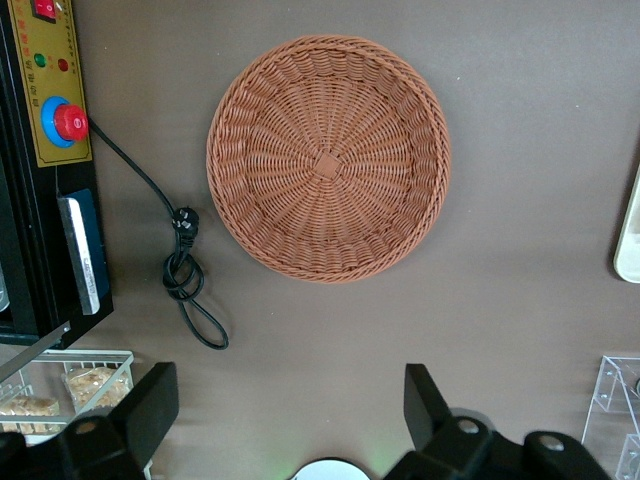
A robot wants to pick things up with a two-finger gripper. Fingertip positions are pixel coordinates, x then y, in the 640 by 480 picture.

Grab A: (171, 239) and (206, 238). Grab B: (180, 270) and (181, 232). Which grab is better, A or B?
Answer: A

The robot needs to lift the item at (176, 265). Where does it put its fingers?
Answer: [[161, 250], [200, 252]]

